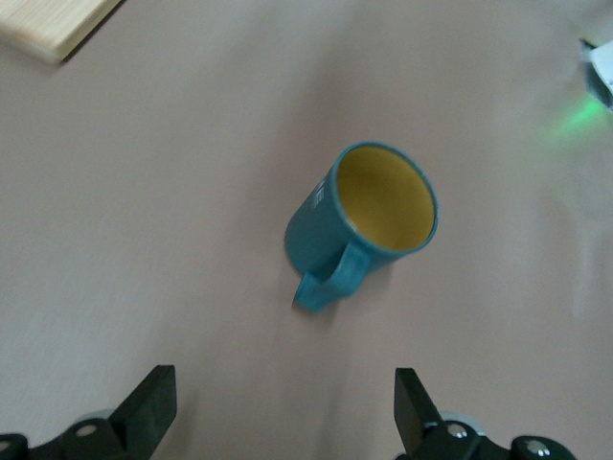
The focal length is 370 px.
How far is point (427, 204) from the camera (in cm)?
24.3
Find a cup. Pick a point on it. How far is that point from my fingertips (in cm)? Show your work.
Where the fingertips would meet: pixel (286, 374), depth ≈ 16.4 cm
Cup: pixel (369, 225), depth ≈ 27.9 cm
Ahead = object depth - fingertip depth = 27.9 - 16.4 = 11.5 cm
Right of the fingertips ≈ 5.5 cm
Down from the fingertips ≈ -6.9 cm
Distance = sqrt(ahead^2 + right^2 + down^2) = sqrt(11.5^2 + 5.5^2 + (-6.9)^2) = 14.5 cm
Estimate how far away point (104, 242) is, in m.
0.24
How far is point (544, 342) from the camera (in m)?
0.36
